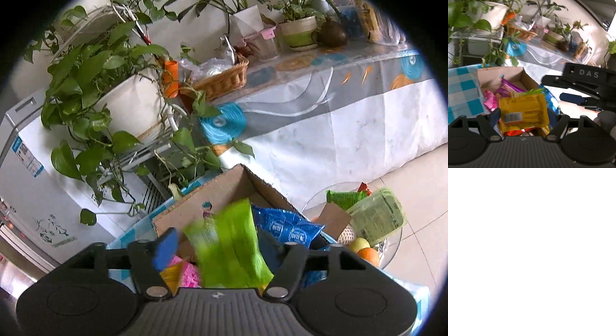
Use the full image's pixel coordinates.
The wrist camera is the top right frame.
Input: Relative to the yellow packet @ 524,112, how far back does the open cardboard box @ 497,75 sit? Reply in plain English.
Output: 182 millimeters behind.
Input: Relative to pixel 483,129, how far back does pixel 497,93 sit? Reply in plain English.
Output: 207 millimeters behind.
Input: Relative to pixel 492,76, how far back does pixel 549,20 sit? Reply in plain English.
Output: 295 millimeters behind.
